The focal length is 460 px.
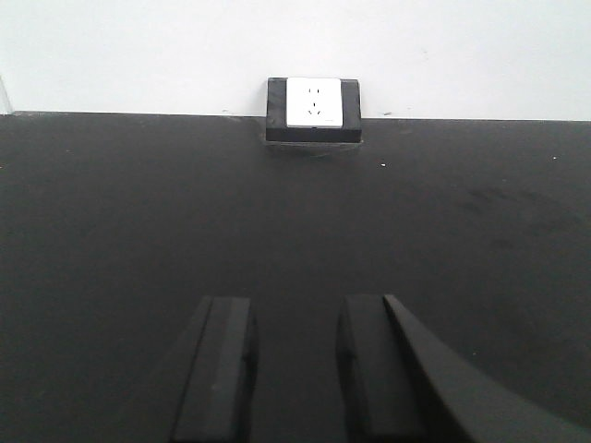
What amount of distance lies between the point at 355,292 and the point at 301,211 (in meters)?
0.14

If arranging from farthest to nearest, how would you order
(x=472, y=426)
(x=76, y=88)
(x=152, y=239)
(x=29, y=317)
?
(x=76, y=88) > (x=152, y=239) > (x=29, y=317) > (x=472, y=426)

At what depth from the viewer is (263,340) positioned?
1.320ft

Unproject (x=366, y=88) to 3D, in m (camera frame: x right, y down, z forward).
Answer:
(0.115, -0.192, 0.742)

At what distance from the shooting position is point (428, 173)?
634 millimetres

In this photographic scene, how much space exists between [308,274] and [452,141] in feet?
1.22

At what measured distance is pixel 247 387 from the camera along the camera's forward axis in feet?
0.30

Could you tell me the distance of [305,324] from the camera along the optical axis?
417mm

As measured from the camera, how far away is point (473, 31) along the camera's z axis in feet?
2.27

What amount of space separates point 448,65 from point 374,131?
15.3 cm

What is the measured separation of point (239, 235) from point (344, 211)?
0.13 meters

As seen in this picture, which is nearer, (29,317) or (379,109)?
(29,317)

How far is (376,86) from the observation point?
742 millimetres

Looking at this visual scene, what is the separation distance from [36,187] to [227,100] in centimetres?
31.5

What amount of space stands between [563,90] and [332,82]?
14.91 inches

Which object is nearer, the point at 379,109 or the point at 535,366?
the point at 535,366

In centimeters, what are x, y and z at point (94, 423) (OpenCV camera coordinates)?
(-14.7, 15.9, 33.7)

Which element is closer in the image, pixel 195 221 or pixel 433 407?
pixel 433 407

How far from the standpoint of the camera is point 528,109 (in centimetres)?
76.7

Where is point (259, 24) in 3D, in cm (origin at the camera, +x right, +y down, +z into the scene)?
(-5.3, -27.1, 68.3)

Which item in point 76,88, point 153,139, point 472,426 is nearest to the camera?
point 472,426

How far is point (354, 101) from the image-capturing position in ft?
2.31

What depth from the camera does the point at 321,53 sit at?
27.95 inches
